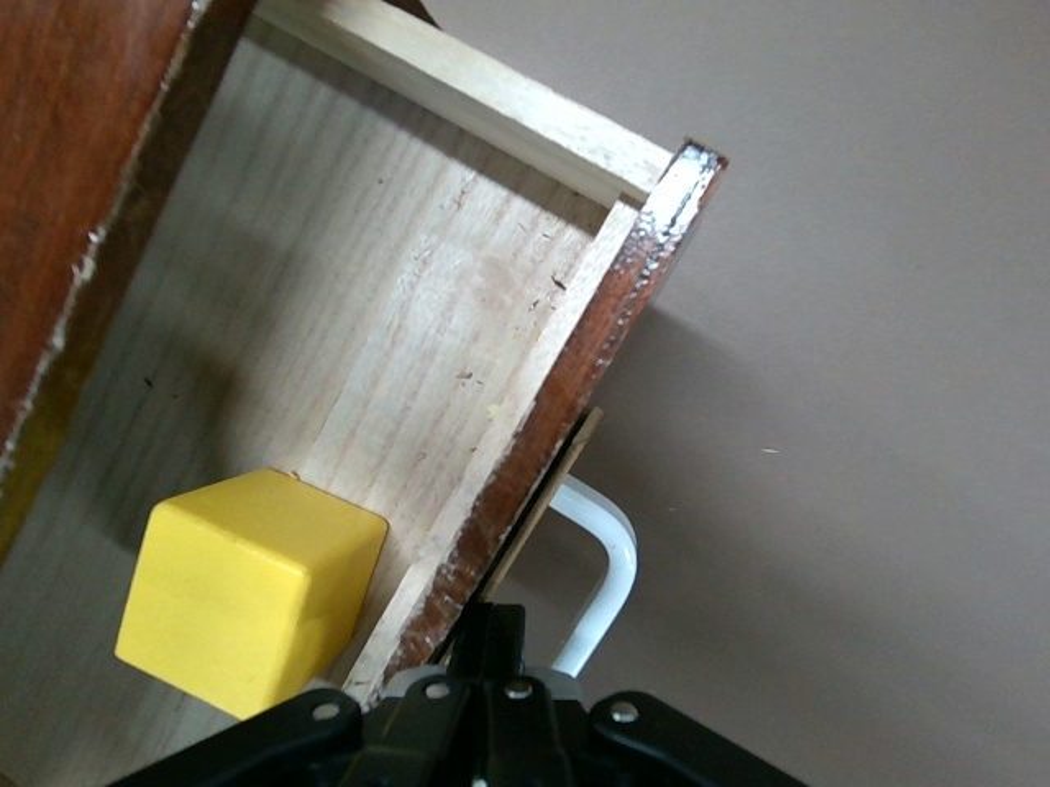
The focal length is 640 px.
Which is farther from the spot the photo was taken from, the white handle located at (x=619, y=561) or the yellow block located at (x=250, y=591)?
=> the white handle
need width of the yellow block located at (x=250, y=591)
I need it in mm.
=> about 60 mm
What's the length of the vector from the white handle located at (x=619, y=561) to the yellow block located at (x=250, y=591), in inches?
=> about 4.6 in
